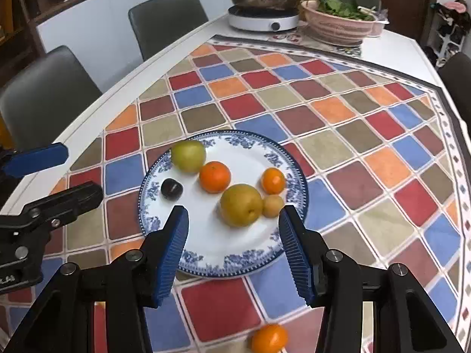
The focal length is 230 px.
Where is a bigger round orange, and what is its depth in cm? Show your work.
Pixel: (214, 175)
Endpoints: (215, 161), (215, 193)
Span in the image = 193 - 161 = 32 px
Physical span ≈ 4.0 cm
Depth = focal length × physical span / span in the image = 230 × 4.0 / 32 = 28.8 cm
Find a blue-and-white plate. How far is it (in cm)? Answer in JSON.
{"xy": [218, 250], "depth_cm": 24.1}
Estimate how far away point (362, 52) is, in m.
0.591
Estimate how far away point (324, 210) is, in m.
0.271
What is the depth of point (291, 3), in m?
0.619
